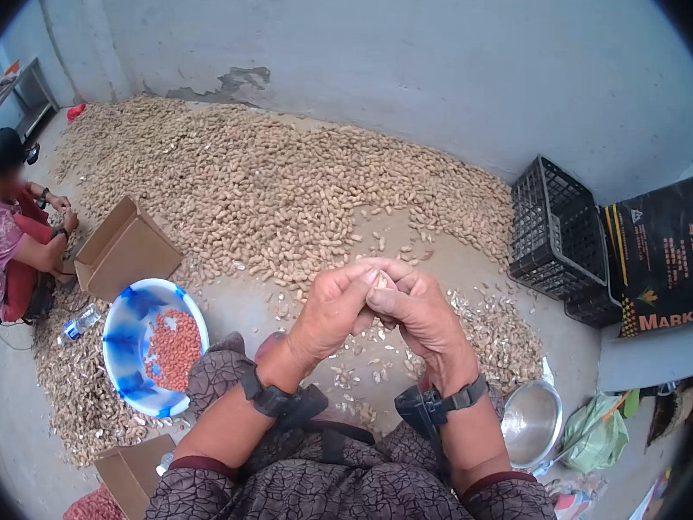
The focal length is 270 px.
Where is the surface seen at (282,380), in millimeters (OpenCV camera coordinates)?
(-61, 116, 232)

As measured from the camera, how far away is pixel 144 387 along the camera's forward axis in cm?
52.5

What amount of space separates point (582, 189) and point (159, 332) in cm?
154.4

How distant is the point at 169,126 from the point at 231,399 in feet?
3.730

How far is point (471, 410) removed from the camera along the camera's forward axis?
236mm

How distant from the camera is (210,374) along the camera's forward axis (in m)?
0.266

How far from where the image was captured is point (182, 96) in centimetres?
97.9

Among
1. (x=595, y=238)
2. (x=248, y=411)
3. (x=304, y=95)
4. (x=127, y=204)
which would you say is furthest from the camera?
(x=304, y=95)

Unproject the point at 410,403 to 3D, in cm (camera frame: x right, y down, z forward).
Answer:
(6.6, 14.6, 23.9)

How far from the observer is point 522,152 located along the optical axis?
0.775 m

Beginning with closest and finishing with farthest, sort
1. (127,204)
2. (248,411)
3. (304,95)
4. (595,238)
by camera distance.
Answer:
(248,411) → (127,204) → (595,238) → (304,95)

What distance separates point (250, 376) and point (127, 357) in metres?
0.681

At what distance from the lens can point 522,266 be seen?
2.469 ft

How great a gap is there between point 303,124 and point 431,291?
92.7cm

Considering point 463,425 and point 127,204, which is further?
point 127,204

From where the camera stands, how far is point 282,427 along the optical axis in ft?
0.863

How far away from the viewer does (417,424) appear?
23.9 centimetres

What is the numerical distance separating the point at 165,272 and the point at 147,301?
4.28 inches

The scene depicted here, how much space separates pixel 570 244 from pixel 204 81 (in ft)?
5.737

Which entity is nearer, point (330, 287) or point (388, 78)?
point (330, 287)

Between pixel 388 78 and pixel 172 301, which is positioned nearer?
pixel 172 301

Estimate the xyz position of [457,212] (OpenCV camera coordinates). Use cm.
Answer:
(38.9, -16.7, 86.5)

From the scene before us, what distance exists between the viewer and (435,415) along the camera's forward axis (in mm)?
235
